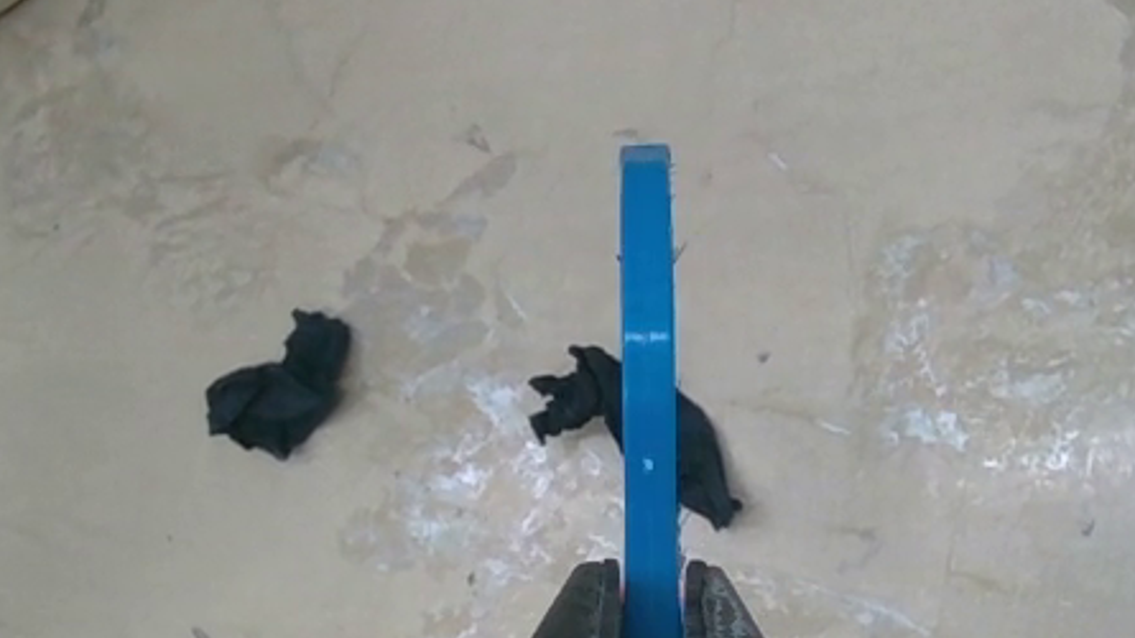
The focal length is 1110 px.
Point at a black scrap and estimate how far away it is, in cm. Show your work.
Position in the image: (274, 399)
Edges: (233, 437), (345, 325)
Span in the image = √((345 - 233)² + (437 - 325)²) = 158 px
Physical span ≈ 6.4 cm
Distance = focal length · physical span / span in the image = 1110 · 6.4 / 158 = 45.0 cm
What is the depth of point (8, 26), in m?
0.541
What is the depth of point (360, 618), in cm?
43.9
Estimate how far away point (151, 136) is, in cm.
50.3
